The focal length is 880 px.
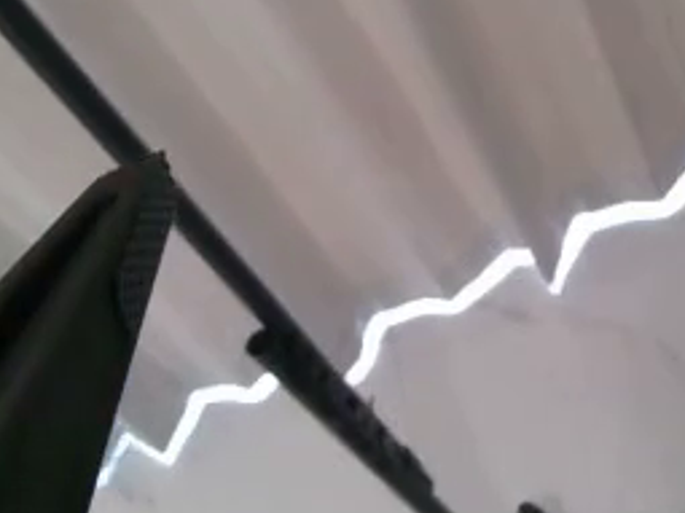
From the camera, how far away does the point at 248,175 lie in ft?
4.302

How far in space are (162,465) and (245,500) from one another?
0.705 feet

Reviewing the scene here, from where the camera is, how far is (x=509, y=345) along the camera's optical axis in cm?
143.1

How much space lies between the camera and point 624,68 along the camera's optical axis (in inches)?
49.66

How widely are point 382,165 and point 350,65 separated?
0.186 m

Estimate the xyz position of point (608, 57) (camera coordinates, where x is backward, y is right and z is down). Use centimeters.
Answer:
(-124.4, 39.5, -29.5)

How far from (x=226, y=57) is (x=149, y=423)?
72.3 cm

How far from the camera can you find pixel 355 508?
137.6 cm

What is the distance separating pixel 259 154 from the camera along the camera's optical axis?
128.5 cm

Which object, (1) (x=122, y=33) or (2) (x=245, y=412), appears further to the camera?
(2) (x=245, y=412)

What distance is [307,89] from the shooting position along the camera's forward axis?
1.221 meters

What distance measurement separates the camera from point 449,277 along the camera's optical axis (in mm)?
1514

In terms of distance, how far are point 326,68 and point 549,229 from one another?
1.647 ft

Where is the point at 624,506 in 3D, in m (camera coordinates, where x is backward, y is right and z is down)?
(-1.170, 0.385, 0.339)

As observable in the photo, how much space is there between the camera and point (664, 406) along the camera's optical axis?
1229 mm

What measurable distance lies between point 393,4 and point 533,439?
0.668 m

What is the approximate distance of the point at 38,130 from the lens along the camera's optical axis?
1.198 meters

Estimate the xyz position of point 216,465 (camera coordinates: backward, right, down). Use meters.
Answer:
(-1.567, -0.213, 0.361)

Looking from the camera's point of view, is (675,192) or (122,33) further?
(675,192)

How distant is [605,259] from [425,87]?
0.458 m
